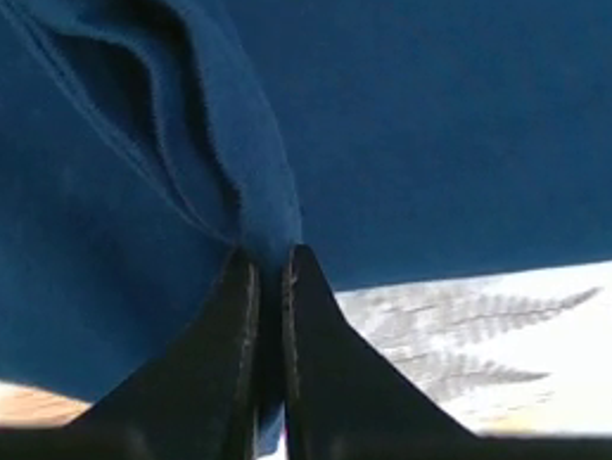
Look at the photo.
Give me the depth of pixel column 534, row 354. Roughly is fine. 0.26 m
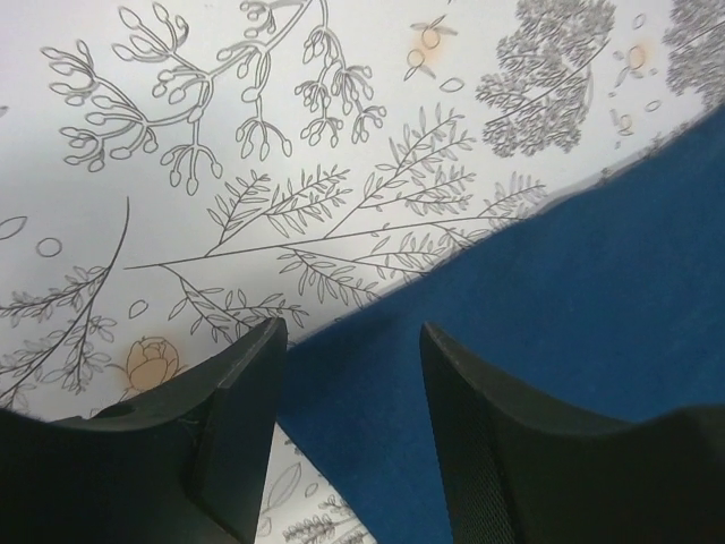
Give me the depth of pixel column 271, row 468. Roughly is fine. 0.17 m
